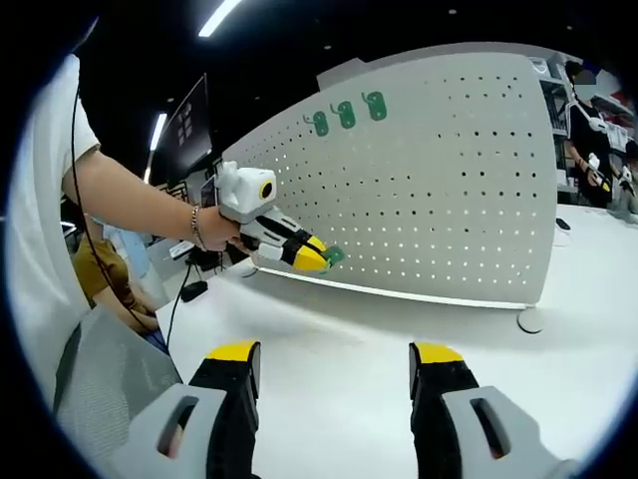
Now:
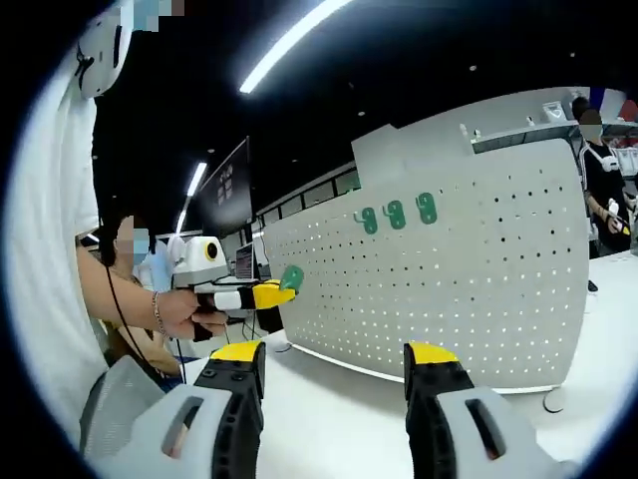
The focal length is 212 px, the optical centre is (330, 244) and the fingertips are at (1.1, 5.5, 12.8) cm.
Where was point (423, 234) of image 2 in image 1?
[373, 132]
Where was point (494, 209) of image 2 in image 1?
[449, 111]
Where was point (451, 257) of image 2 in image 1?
[404, 162]
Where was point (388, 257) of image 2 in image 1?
[340, 158]
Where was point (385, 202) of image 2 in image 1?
[334, 102]
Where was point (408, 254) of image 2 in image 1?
[359, 153]
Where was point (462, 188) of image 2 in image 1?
[413, 87]
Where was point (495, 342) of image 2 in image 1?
[458, 261]
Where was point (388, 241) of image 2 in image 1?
[339, 142]
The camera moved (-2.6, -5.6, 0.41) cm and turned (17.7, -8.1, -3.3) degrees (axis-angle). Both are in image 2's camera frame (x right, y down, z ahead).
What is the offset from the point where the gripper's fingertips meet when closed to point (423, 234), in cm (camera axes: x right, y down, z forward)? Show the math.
In image 1: (373, 132)
Lens distortion: too large to triangulate
Depth by eye ~ 28.8 cm
Right of the camera ~ 13.5 cm
Down from the camera ~ -1.6 cm
Offset = (right, down, depth) - fingertips = (13.5, -1.6, 28.8) - (1.1, 5.5, 12.8) = (12.4, -7.1, 16.0) cm
Between the fingers? no
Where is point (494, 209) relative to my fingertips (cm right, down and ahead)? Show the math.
In image 1: (449, 111)
Lens distortion: too large to triangulate
Depth by eye ~ 20.9 cm
Right of the camera ~ 21.2 cm
Down from the camera ~ -4.6 cm
Offset = (right, down, depth) - fingertips = (21.2, -4.6, 20.9) - (1.1, 5.5, 12.8) = (20.1, -10.1, 8.1) cm
Between the fingers? no
